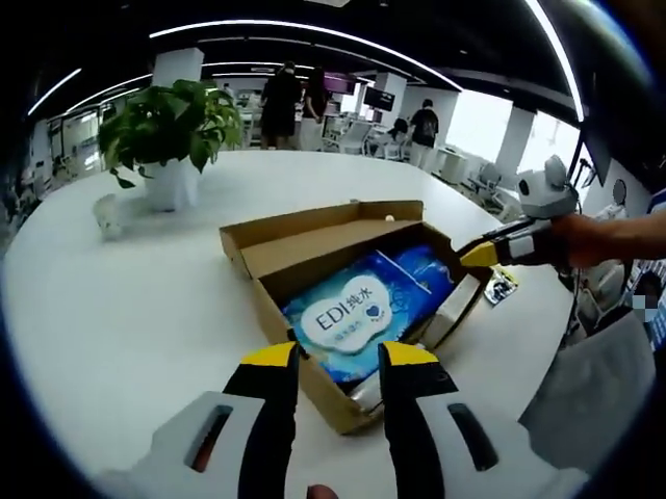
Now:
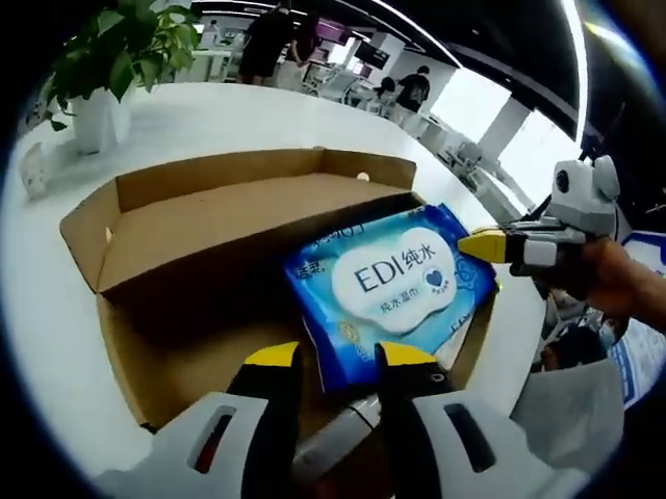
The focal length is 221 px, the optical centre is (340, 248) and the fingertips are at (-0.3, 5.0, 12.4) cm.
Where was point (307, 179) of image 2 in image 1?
[352, 224]
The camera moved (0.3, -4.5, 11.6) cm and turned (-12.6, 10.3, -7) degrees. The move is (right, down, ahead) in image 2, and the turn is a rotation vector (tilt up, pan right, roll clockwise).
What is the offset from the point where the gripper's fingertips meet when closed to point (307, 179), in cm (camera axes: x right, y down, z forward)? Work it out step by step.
Same point in image 1: (352, 224)
Lens distortion: too large to triangulate
Estimated depth ≈ 26.8 cm
Right of the camera ≈ -4.2 cm
Down from the camera ≈ -8.7 cm
From the fingertips = (right, down, depth) - fingertips = (-4.2, -8.7, 26.8) - (-0.3, 5.0, 12.4) = (-3.9, -13.7, 14.4) cm
If I closed now, would that point be between the fingertips? no
